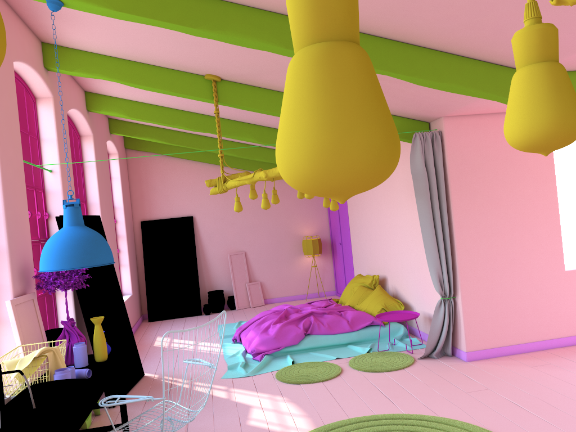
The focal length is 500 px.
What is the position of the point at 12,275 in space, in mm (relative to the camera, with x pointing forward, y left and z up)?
(4076, 2250, -438)

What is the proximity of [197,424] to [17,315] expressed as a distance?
6.43 ft

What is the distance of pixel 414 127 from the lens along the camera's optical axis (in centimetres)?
622

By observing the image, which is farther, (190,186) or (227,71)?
(190,186)

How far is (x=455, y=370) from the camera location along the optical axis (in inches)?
223

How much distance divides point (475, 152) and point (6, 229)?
16.5 ft

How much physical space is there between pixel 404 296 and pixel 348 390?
105 inches

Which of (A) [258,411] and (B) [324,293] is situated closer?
(A) [258,411]

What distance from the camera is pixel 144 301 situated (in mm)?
11168

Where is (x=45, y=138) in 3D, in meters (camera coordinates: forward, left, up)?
(5.79, 2.82, 0.96)

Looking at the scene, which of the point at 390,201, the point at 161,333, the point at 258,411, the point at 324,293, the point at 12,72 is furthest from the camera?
the point at 324,293

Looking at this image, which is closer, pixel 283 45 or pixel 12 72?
pixel 283 45

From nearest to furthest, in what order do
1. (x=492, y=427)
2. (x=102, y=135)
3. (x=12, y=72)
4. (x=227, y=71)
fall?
(x=492, y=427) → (x=12, y=72) → (x=227, y=71) → (x=102, y=135)

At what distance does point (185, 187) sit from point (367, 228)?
4.49 metres

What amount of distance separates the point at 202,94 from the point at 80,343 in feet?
9.98

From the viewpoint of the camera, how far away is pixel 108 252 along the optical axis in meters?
3.68

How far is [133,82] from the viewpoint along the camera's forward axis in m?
5.68

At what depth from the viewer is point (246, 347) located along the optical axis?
24.3 ft

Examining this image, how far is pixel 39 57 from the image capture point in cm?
539

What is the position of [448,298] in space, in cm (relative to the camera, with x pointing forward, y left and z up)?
(608, -196, -94)

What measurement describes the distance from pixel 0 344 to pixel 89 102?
451cm

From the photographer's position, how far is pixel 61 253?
3471 mm

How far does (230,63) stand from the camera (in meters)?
5.26
